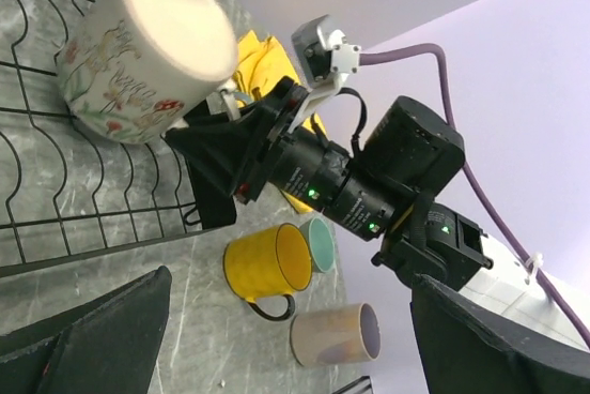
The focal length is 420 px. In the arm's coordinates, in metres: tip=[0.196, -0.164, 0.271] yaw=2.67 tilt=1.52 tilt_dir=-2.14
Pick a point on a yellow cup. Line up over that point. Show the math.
Yellow cup: pixel (268, 263)
Going straight down, the gripper lands: left of the picture
Offset right in the picture ≈ 0.248 m
Offset up in the picture ≈ 0.176 m
Picture right, in the arm's axes = (cos(yaw), sin(yaw)) = (cos(2.67), sin(2.67)) = (-0.891, 0.454)
Picture up, in the arm's axes = (-sin(yaw), cos(yaw)) = (-0.454, -0.891)
Move = offset right * picture right + offset up * picture up = 0.248 * (-0.891, 0.454) + 0.176 * (-0.454, -0.891) = (-0.301, -0.044) m
Target = tip + move = (0.196, -0.164) + (-0.301, -0.044) = (-0.105, -0.208) m
Length of the move = sqrt((-0.301)^2 + (-0.044)^2) = 0.304 m
Already lined up (within 0.02 m)? 0.304 >= 0.02, so no
